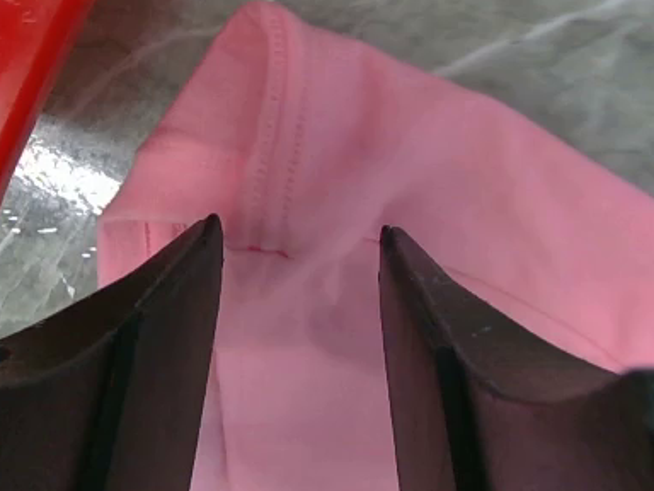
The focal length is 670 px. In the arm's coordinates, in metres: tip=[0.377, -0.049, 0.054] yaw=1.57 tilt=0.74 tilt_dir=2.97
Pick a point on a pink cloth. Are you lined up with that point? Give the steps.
Pink cloth: pixel (304, 137)
Going straight down, the gripper lands at: (288, 211)
Offset right in the picture ≈ 0.003 m
Offset up in the picture ≈ 0.019 m
Picture right, in the arm's axes = (cos(yaw), sin(yaw)) = (cos(1.57), sin(1.57)) = (0.001, 1.000)
Picture up, in the arm's axes = (-sin(yaw), cos(yaw)) = (-1.000, 0.001)
Move = offset right · picture right + offset up · picture up = 0.003 · (0.001, 1.000) + 0.019 · (-1.000, 0.001) = (-0.019, 0.003) m
New position = tip + move = (0.377, -0.049) + (-0.019, 0.003) = (0.358, -0.046) m
Length of the move = √((-0.019)² + 0.003²) = 0.019 m
Lined up (within 0.02 m)? 0.019 < 0.02, so yes
